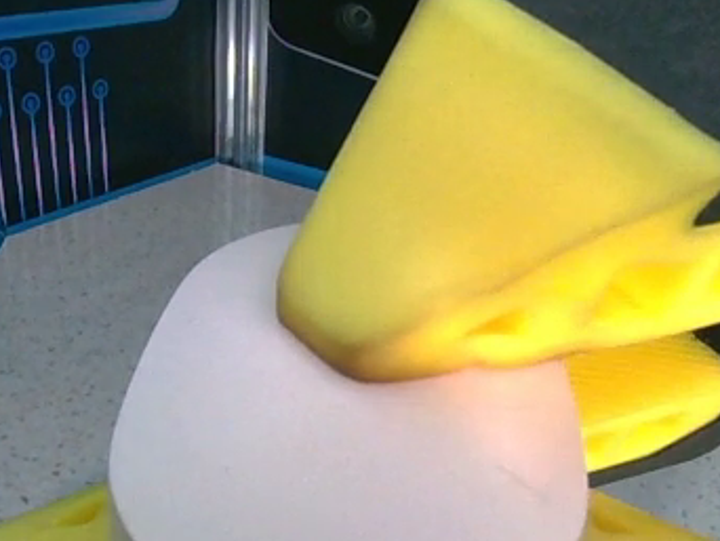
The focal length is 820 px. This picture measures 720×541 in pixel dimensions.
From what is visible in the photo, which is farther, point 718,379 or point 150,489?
point 718,379

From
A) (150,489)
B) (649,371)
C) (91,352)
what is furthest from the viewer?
(91,352)

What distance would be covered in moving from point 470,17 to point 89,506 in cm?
5.9

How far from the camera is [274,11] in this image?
175 millimetres

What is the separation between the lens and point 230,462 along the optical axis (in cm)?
6.4

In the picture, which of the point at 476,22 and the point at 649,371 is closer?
the point at 476,22

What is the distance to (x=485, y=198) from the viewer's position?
0.069 m

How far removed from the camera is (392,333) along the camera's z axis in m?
0.070

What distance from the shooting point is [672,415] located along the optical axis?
0.120m

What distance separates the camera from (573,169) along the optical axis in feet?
0.217

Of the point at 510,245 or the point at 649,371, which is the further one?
the point at 649,371

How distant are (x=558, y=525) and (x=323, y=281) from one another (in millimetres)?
28

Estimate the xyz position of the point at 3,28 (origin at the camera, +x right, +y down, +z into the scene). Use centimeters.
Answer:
(-27.3, -18.5, 60.9)

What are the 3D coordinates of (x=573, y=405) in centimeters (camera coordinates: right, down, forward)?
(1.9, 1.2, 7.4)

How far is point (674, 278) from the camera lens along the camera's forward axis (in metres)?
0.076

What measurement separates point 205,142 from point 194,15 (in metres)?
0.131

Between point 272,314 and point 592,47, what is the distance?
0.037 meters

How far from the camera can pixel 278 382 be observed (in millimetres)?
71

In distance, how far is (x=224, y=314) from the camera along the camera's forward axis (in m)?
0.077

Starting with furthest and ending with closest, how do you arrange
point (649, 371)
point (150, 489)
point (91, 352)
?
point (91, 352) → point (649, 371) → point (150, 489)

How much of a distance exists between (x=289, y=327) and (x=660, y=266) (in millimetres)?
34

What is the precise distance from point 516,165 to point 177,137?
77.6cm

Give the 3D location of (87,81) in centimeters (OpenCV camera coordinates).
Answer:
(-23.5, -16.3, 69.2)
